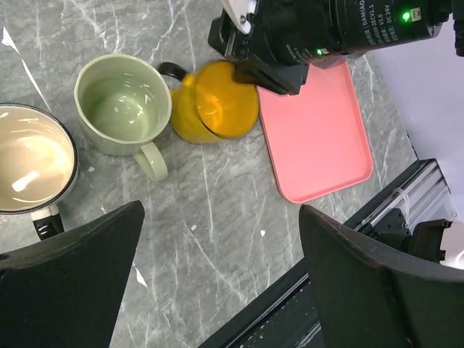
If a hook dragged the pink tray seen at (317, 144) horizontally until it reached the nearer side edge of the picture, would it move right or left?
Right.
Scanning this image right to left, as in Arabic, would you reach the pink tray seen at (317, 144) after or before the centre?
Before.
